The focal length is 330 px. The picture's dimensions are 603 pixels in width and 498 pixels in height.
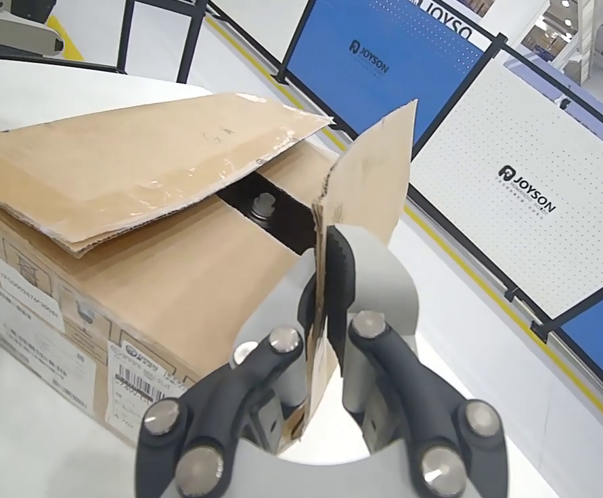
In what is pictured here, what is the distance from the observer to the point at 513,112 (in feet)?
6.160

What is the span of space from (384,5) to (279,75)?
1.040 meters

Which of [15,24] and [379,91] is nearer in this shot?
[15,24]

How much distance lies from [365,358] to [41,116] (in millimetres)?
570

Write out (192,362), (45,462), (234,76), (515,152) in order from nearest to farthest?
(192,362)
(45,462)
(515,152)
(234,76)

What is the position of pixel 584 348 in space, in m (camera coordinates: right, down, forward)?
(1.855, 0.681, 1.966)

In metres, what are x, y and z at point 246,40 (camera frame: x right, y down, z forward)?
(-0.525, -1.893, 3.021)

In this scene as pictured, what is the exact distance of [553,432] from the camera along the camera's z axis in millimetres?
1473

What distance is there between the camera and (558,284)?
6.466ft

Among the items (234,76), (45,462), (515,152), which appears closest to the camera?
(45,462)

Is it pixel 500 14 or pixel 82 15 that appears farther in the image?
pixel 500 14

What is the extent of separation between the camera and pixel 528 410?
1.489m

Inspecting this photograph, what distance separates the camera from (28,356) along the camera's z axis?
0.819ft

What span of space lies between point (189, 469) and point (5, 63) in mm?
700

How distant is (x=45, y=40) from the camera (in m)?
0.255

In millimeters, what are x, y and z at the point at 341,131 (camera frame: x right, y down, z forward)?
(319, -934, 2705)

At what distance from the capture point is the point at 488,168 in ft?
6.786

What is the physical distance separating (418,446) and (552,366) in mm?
2417

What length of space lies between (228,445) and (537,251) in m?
2.486

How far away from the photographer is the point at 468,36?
1.957 meters

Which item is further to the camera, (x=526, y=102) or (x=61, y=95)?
(x=526, y=102)

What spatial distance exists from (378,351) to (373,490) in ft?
0.094

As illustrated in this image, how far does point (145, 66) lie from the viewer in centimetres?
197.1
